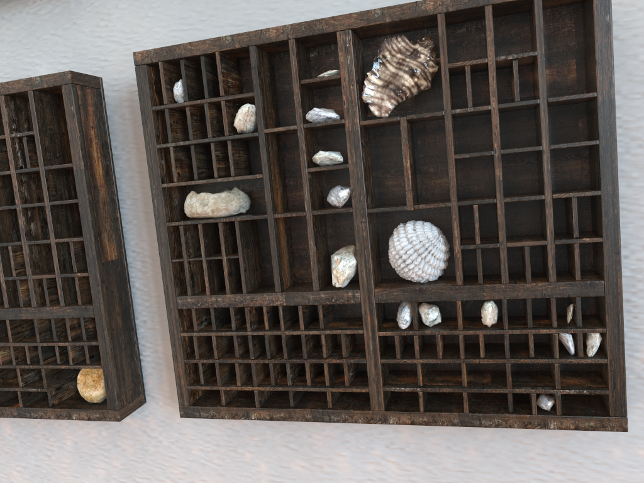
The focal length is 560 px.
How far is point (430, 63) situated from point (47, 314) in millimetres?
528

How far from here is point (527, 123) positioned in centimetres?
55

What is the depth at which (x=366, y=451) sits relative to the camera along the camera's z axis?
0.65 meters

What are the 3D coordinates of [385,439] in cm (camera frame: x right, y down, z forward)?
(7, 23, 64)

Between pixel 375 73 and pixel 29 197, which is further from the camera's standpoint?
pixel 29 197

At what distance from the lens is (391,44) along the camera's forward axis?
1.77 ft

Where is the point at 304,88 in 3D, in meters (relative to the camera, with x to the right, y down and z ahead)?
(-0.02, -0.15, 0.57)

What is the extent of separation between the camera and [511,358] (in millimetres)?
539

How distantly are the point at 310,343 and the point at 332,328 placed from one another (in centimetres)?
4

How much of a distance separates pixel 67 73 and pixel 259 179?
245mm

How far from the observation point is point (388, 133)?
590 mm

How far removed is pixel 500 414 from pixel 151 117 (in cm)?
47

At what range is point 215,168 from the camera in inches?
23.5

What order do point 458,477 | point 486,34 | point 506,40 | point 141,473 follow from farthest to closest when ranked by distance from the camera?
point 141,473
point 458,477
point 506,40
point 486,34

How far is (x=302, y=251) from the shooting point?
633mm

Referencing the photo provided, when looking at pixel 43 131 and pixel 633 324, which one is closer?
pixel 633 324

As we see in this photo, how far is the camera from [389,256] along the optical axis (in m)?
0.56

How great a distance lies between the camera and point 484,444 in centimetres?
61

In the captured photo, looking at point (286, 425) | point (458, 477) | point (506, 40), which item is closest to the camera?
point (506, 40)

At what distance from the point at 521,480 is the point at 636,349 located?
185mm

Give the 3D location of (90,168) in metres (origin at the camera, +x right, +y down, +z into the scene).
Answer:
(-0.27, -0.08, 0.65)

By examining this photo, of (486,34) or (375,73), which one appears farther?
(375,73)

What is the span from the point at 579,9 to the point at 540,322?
30 cm
